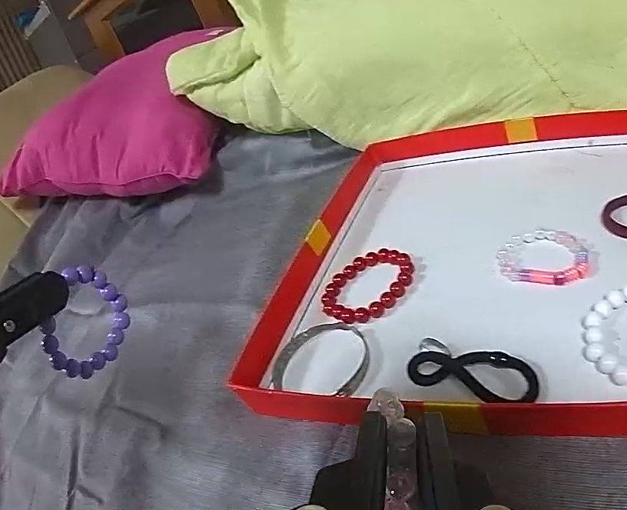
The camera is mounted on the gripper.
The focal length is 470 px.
Operator: farther from camera: point (x=155, y=196) than point (x=61, y=36)? (Y/N)
Robot: N
Operator: farther from camera: point (x=213, y=191) than point (x=536, y=270)? (Y/N)
Robot: Y
Operator: farther from camera: point (x=594, y=432) than point (x=169, y=82)? (Y/N)
Robot: N
Operator: What distance is point (x=353, y=42) from the camera at?
Robot: 42.4 centimeters
Operator: Give me the direct distance from point (x=353, y=42) to point (x=536, y=270).
Robot: 29.3 centimeters
Operator: How far is point (x=155, y=196) from point (x=594, y=432)?
Robot: 66.7 centimeters
